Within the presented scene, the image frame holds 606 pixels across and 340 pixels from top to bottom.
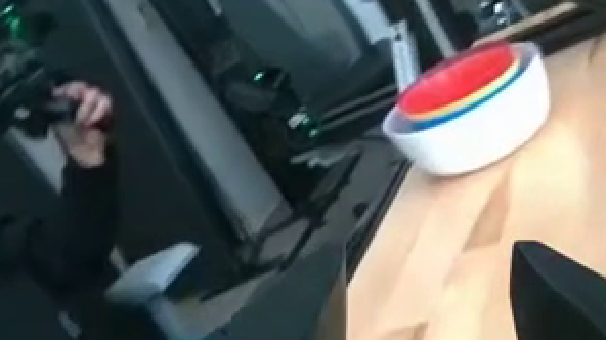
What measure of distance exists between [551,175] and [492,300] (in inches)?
5.49

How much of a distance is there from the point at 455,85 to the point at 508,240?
8.30 inches

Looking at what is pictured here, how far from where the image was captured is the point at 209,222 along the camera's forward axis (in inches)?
108.01

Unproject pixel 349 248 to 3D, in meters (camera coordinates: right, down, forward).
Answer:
(0.044, 0.071, 0.606)

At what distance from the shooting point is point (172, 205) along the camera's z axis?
2740mm

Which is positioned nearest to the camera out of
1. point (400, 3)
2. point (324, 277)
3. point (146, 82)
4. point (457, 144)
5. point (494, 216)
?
point (324, 277)

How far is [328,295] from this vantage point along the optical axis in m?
0.085

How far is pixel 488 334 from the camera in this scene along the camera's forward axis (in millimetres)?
393

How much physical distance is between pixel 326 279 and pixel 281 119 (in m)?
0.906

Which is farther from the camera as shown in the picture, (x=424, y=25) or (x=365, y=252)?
(x=424, y=25)

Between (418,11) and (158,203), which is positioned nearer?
(418,11)

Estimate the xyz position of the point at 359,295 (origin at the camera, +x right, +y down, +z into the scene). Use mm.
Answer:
(46, 99, 524)

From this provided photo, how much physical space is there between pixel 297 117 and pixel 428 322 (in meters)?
0.584

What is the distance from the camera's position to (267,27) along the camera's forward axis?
9.871 feet

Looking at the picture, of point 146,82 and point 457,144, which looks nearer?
point 457,144

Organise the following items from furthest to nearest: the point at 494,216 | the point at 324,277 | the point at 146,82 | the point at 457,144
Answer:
the point at 146,82 > the point at 457,144 > the point at 494,216 > the point at 324,277

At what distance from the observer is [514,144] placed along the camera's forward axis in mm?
571

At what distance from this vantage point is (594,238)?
408 mm

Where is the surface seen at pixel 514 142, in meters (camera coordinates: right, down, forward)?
(0.187, -0.024, 0.570)

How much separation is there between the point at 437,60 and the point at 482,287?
1.450 ft

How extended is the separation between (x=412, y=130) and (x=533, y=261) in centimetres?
53.7

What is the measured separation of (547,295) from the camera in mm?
85

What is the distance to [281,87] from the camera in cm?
100.9
